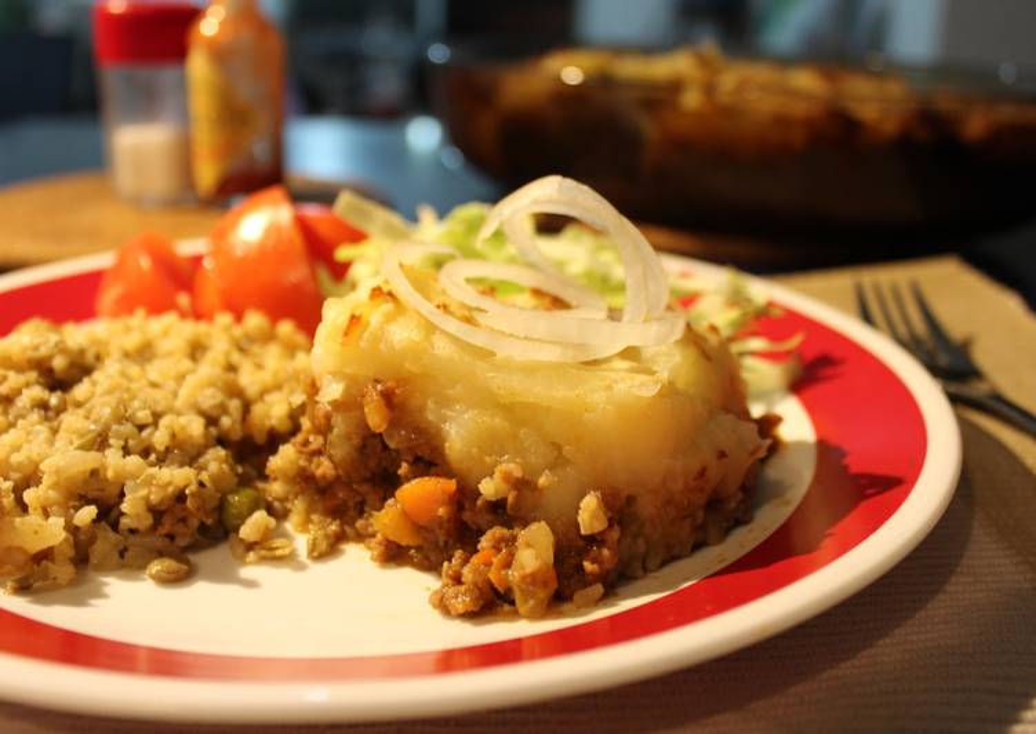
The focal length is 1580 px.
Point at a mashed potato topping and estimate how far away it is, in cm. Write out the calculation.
Location: (515, 454)
Endpoints: (283, 450), (751, 475)
Size in pixels = √((751 − 283)² + (475 − 450)²) = 469 px
Real size ≈ 9.6 cm
Depth = focal length × real size ÷ size in pixels = 1580 × 9.6 ÷ 469 = 32.3 cm
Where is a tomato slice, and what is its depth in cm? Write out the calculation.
Location: (261, 262)
Endpoints: (243, 202), (279, 318)
Size in pixels = √((279 − 243)² + (318 − 202)²) = 121 px
Real size ≈ 3.3 cm
Depth = focal length × real size ÷ size in pixels = 1580 × 3.3 ÷ 121 = 43.1 cm
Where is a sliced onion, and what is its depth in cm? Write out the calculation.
Location: (542, 276)
Endpoints: (382, 271), (666, 295)
Size in pixels = √((666 − 382)² + (295 − 271)²) = 285 px
Real size ≈ 6.0 cm
Depth = focal length × real size ÷ size in pixels = 1580 × 6.0 ÷ 285 = 33.3 cm
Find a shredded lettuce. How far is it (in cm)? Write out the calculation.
Location: (581, 266)
Endpoints: (337, 213), (800, 337)
Size in pixels = √((800 − 337)² + (337 − 213)²) = 479 px
Real size ≈ 13.3 cm
Depth = focal length × real size ÷ size in pixels = 1580 × 13.3 ÷ 479 = 43.9 cm
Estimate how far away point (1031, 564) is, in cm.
33.0
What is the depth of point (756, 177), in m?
0.550
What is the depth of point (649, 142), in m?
0.556
